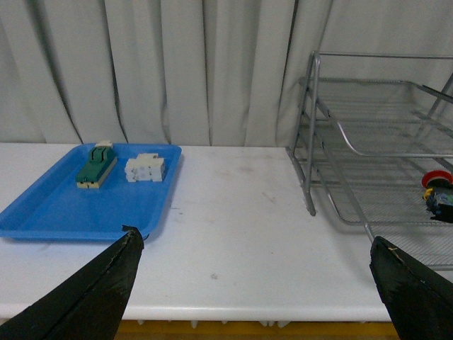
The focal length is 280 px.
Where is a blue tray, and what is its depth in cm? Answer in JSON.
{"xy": [52, 210], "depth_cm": 52.8}
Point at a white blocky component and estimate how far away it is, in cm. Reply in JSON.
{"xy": [146, 166], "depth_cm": 60.4}
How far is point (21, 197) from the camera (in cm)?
51.2
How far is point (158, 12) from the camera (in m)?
0.588
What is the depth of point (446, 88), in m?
0.625
